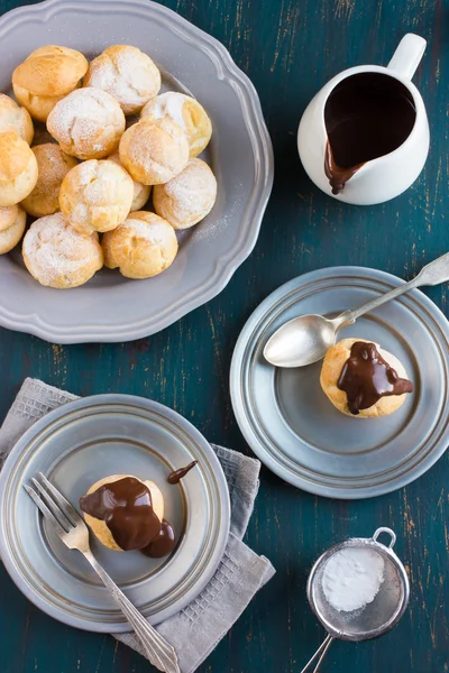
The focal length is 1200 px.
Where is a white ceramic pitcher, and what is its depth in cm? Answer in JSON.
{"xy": [383, 166], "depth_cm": 77.0}
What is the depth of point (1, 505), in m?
0.819
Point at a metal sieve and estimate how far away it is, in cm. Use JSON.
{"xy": [370, 611], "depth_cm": 82.5}
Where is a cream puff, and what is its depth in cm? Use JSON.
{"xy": [364, 379], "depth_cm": 80.2}
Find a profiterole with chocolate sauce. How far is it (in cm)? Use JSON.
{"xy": [130, 514], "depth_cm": 79.9}
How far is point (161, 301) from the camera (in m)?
0.828
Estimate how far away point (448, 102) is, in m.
0.867
